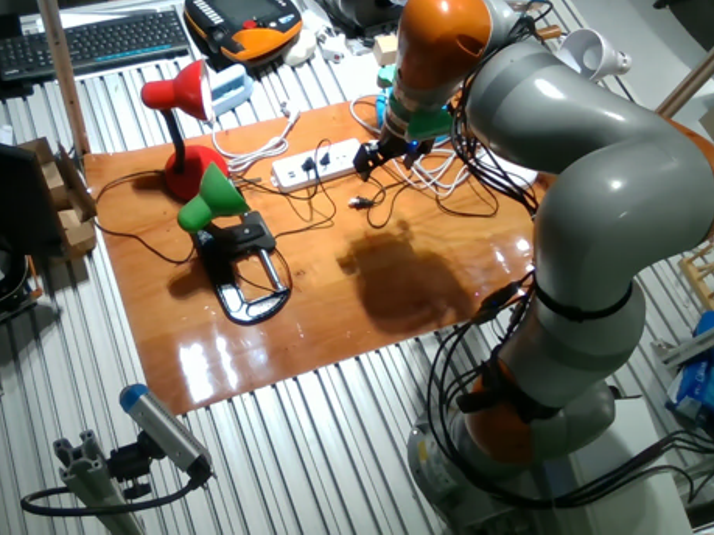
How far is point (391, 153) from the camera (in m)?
1.244
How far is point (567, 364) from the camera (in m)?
0.855
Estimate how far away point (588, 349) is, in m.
0.827
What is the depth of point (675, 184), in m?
0.696
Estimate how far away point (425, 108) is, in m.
1.093
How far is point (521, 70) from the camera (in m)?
0.840
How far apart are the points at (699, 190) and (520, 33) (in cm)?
37.3
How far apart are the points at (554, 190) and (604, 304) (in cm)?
14.1
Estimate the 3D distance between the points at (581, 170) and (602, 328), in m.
0.195
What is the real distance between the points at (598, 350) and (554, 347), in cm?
4.9
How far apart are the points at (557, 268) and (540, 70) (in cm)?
24.5
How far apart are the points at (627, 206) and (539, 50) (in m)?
0.272
